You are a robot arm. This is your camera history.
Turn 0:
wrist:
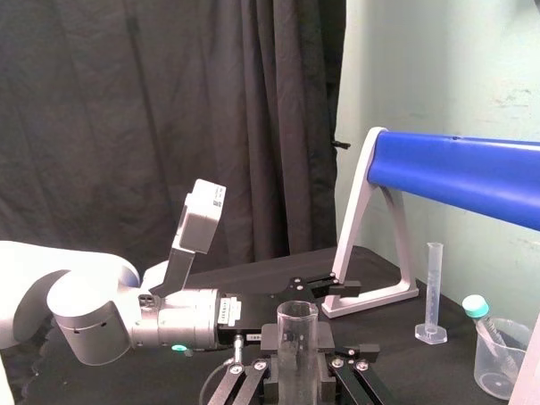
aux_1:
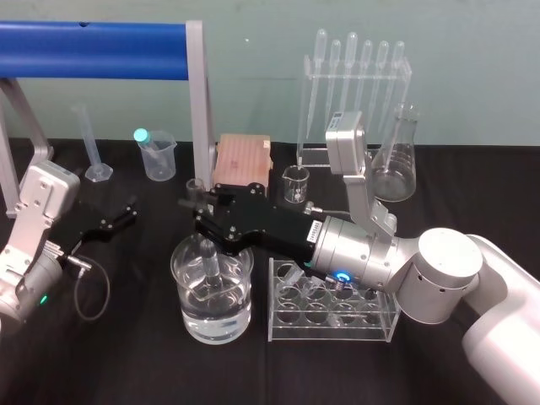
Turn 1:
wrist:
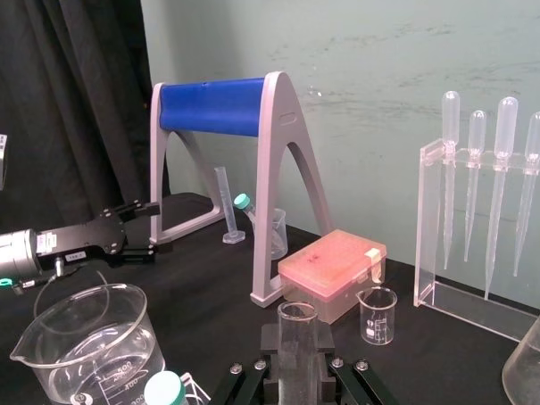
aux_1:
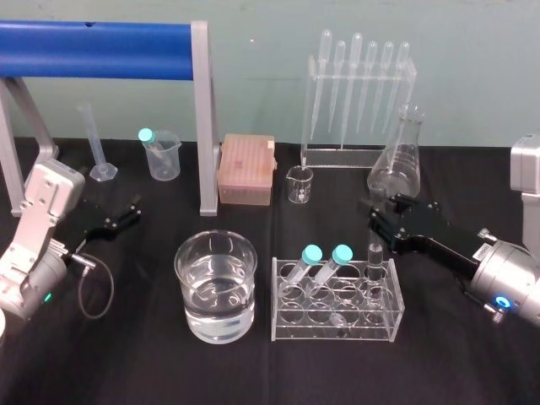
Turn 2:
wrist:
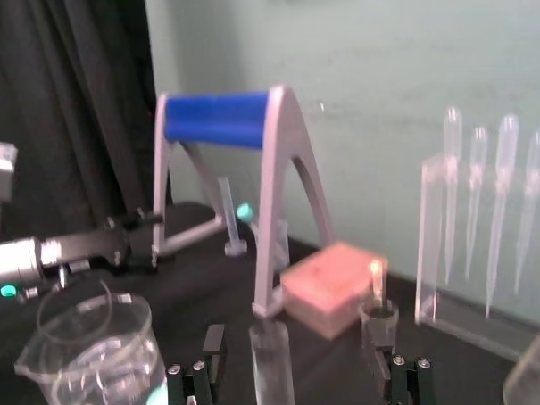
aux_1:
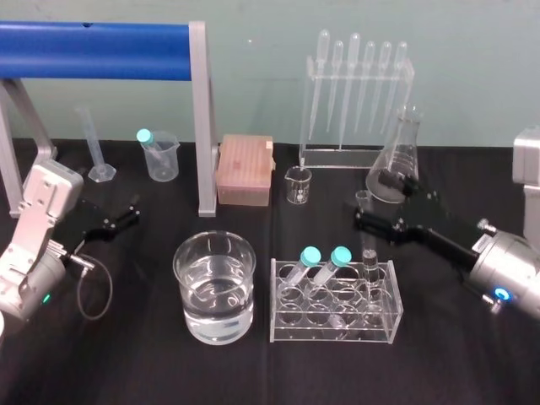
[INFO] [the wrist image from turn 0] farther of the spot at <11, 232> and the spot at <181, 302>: The spot at <11, 232>.
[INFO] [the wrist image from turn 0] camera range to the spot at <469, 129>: 79.1 cm.
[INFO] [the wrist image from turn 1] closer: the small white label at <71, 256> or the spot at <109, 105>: The small white label at <71, 256>.
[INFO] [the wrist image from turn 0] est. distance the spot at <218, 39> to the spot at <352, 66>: 47.2 cm.
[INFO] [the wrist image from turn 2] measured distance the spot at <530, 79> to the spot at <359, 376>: 50.4 cm.
